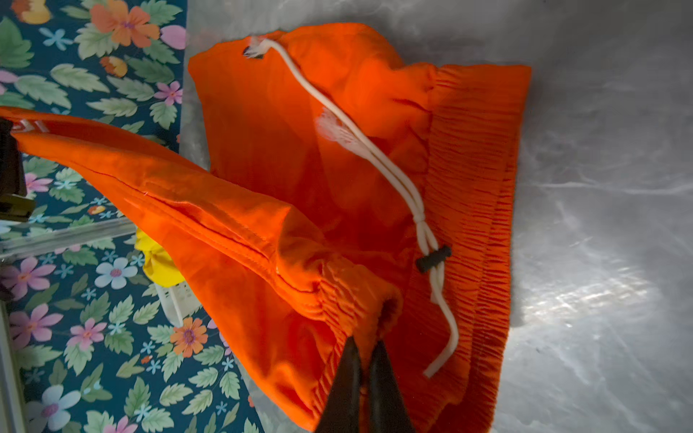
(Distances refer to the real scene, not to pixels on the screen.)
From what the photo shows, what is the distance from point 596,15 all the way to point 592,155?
0.191ft

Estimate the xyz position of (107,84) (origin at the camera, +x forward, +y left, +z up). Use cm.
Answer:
(46.0, 48.6, 22.0)

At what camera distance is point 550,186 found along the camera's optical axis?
0.434 feet

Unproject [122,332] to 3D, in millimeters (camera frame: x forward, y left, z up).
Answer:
(666, 662, -318)

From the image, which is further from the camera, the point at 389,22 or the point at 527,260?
the point at 389,22

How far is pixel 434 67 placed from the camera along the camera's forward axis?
14.2 cm

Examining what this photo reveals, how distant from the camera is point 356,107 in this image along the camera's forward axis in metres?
0.179

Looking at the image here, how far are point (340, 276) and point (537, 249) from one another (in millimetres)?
120

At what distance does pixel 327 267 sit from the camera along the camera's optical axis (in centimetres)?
11.1

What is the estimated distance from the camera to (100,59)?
1.393 feet

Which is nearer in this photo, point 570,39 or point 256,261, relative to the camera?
point 570,39

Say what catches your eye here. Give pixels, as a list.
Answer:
- black cord stopper [433,258]

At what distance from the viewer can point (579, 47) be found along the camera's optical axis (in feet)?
0.372

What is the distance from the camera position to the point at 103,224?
0.727m

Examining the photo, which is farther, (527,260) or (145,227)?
(145,227)

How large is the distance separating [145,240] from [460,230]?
58.0cm

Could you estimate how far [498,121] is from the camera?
131mm
